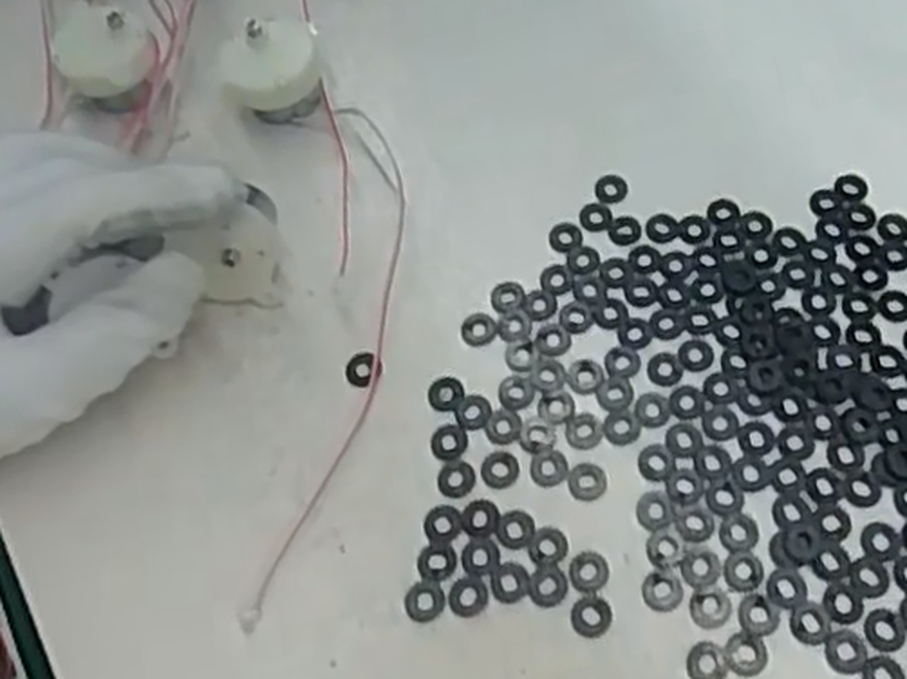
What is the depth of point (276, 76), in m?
0.353
